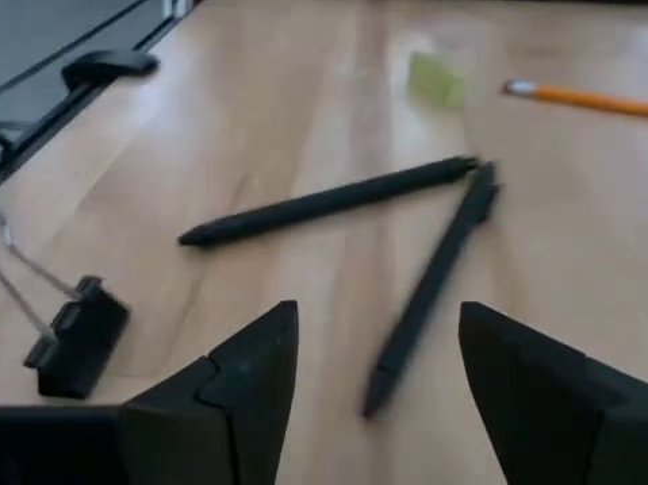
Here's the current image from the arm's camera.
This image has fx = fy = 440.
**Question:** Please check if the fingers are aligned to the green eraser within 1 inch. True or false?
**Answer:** False

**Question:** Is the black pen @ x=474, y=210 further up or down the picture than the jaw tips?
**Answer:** Up

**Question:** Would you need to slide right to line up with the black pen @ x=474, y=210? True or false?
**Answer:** True

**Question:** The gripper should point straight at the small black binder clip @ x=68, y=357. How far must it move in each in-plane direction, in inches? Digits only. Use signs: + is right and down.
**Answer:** [-3.4, 0.7]

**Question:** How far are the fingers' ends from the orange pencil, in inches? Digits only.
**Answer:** 9.5

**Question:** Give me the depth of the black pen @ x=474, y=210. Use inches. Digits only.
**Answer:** 7.4

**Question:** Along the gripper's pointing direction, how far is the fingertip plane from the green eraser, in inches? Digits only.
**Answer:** 7.8

